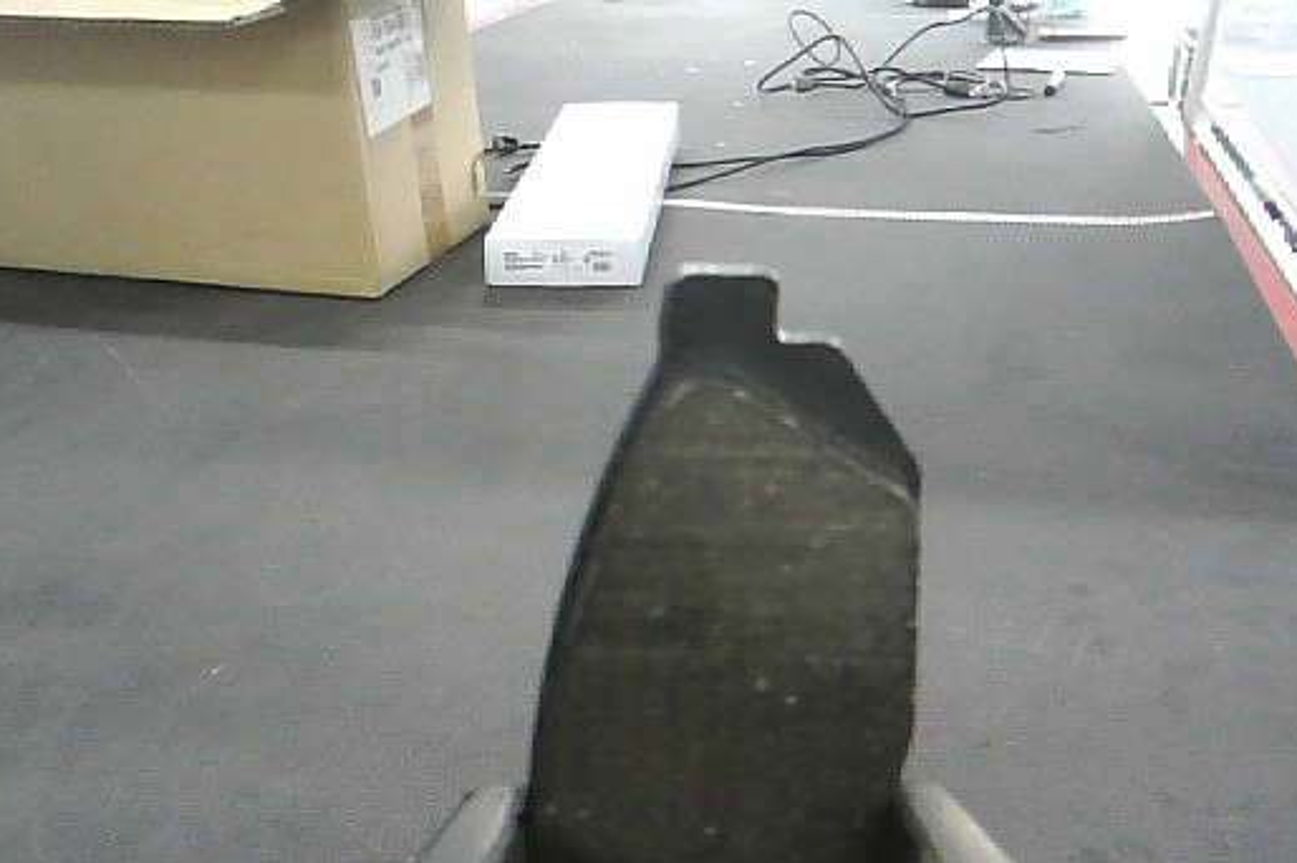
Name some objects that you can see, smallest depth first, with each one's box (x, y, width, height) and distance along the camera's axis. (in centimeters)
white box: [484, 101, 195, 187], 114.6 cm
black cable: [490, 0, 547, 192], 210.5 cm

